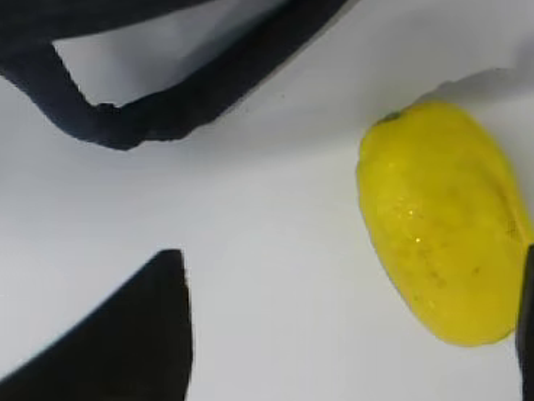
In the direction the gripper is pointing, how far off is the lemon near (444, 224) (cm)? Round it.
~6 cm
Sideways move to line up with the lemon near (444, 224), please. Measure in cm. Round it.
right: 3 cm
